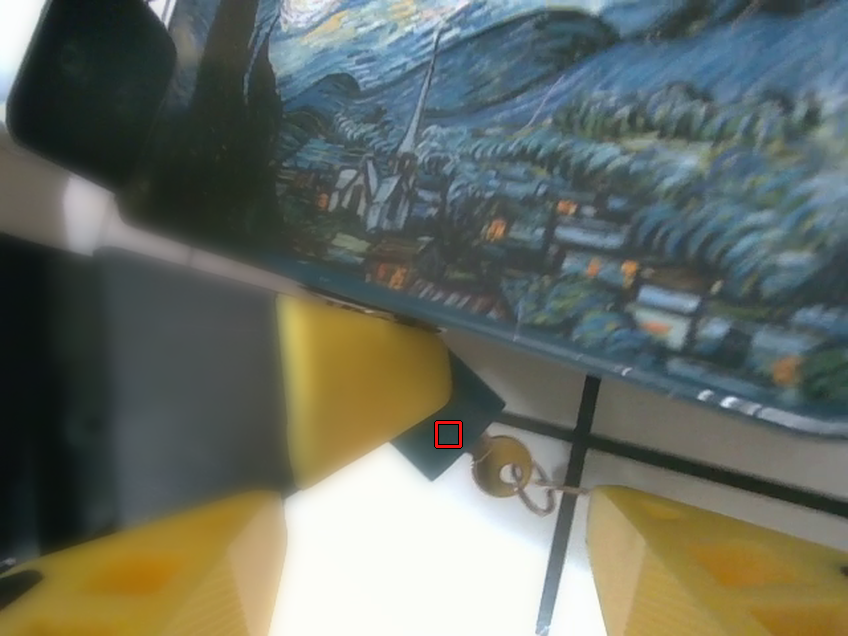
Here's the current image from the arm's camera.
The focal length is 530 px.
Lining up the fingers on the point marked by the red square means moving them 3 millimetres to the right and 1 millimetre up.
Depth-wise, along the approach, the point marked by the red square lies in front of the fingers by 22 millimetres.
